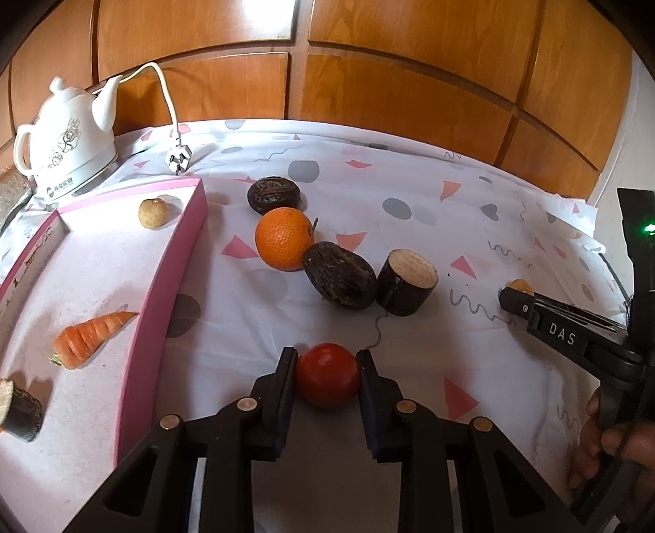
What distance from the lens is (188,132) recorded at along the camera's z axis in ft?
1.008

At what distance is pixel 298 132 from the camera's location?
1.121ft

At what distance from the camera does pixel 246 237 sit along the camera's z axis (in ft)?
0.596

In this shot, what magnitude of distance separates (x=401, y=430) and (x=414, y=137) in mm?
427

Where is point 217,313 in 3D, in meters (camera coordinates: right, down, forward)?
(-0.060, 0.025, 0.130)

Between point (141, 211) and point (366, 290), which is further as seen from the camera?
point (141, 211)

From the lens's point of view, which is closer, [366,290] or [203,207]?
[366,290]

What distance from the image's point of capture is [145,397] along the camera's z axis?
0.078 meters

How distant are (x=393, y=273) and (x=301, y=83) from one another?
1.116 ft

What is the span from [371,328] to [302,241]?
0.209 ft

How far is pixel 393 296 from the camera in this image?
14.7cm

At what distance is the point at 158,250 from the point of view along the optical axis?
15.6cm

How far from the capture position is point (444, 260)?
0.667ft

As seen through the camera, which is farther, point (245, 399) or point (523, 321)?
point (523, 321)

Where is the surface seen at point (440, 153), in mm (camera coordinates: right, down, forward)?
(184, -190, 367)

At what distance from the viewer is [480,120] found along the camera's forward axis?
33.9 centimetres

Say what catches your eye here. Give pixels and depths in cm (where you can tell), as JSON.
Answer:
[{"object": "ridged carrot", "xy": [90, 338]}, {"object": "wrinkled dark fruit", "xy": [339, 275], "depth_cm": 12.9}, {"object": "cut dark cane stub", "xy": [406, 281], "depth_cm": 13.9}]

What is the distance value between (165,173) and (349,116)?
278mm
